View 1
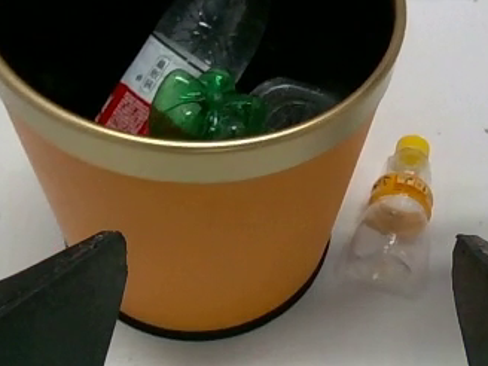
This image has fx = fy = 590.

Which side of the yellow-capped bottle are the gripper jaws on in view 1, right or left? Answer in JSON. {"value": "left"}
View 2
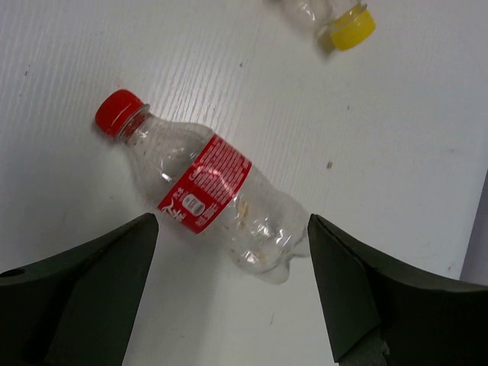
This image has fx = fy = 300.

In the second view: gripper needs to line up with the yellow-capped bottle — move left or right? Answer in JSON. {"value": "right"}
